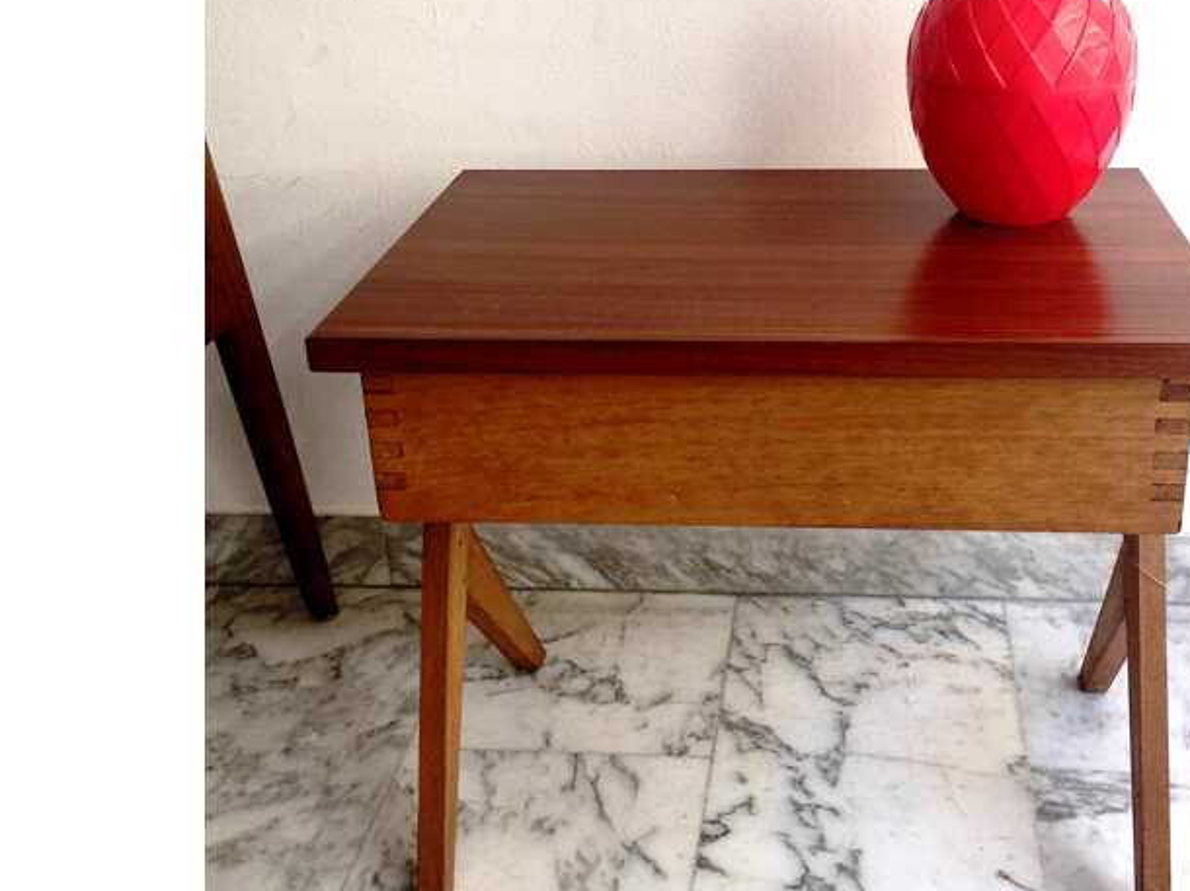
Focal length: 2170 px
real length of the table apron at (779, 451) (metres)? Digits only.
Answer:
0.47
The wooden side table at (785, 396) is how far from the camera (metres)? Digits only.
Answer:
1.25
